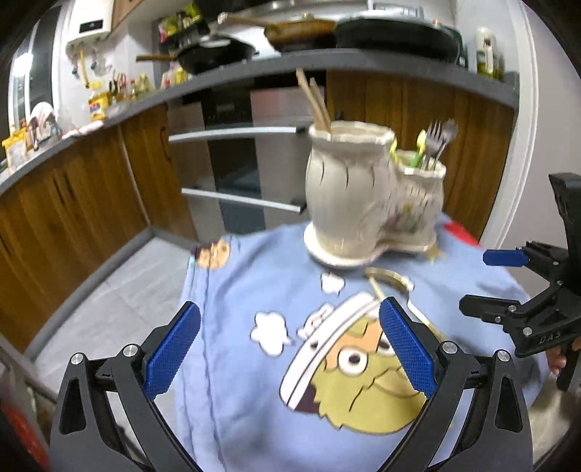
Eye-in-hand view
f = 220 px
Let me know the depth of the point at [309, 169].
Roughly 21.1 cm.
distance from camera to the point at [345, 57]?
Roughly 32.9 cm.
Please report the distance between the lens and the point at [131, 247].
Roughly 108.3 cm.
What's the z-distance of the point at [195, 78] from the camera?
Roughly 48.0 cm.
